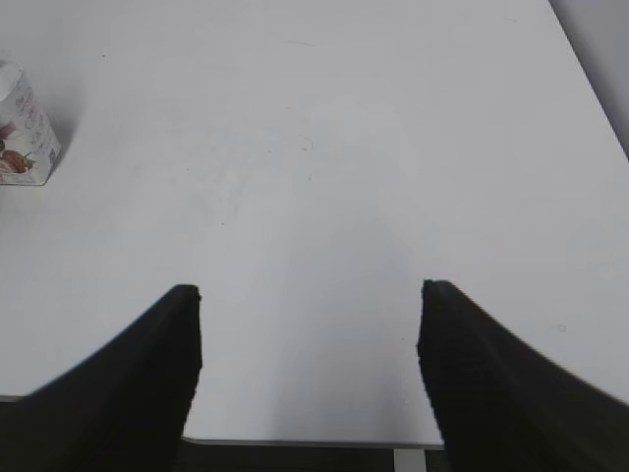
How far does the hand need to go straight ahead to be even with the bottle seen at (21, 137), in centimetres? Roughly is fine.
30 centimetres.
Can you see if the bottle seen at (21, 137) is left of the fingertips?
Yes.
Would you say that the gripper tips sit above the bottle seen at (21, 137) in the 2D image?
No.
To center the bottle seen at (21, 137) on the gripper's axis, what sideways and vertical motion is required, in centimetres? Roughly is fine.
Left by 24 centimetres and down by 3 centimetres.
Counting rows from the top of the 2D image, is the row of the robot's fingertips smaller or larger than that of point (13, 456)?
Smaller.
